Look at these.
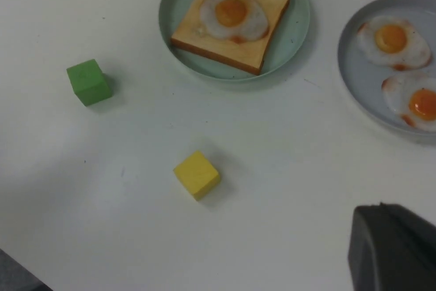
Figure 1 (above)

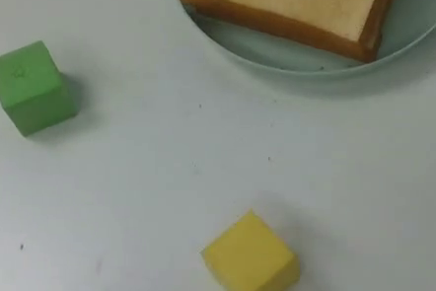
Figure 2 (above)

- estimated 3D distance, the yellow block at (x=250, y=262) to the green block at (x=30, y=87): 167 mm
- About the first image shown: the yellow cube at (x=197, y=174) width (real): 39 mm
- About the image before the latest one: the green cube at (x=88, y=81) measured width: 40 mm
